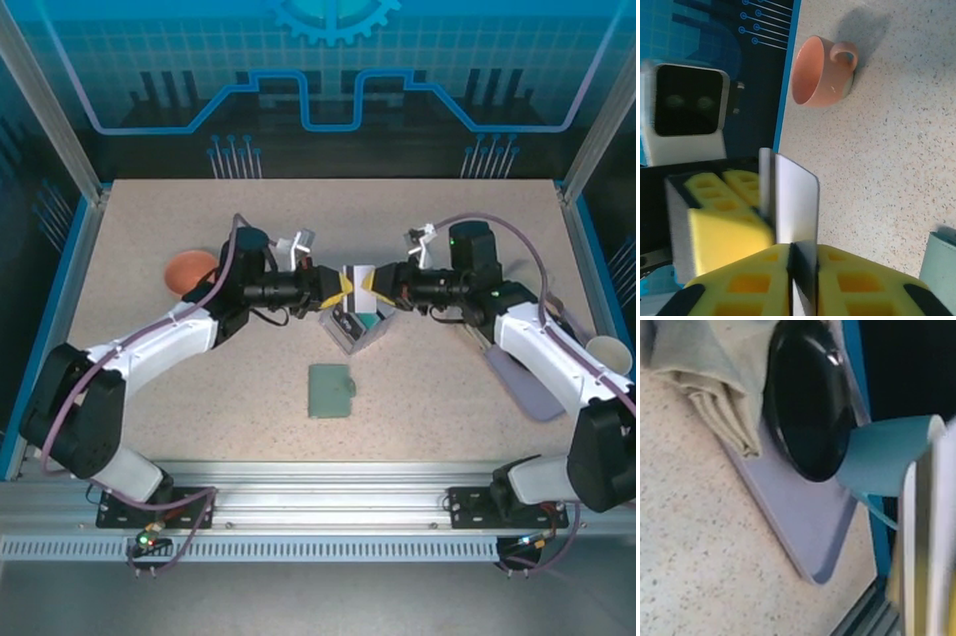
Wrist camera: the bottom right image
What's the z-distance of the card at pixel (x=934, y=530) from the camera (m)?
0.089 m
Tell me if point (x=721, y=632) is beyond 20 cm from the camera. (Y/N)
Y
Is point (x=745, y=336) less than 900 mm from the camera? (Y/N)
Y
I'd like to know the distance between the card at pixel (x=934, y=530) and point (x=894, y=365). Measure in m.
0.619 m
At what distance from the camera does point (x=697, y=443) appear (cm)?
40.6 cm
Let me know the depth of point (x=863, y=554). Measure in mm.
657 mm
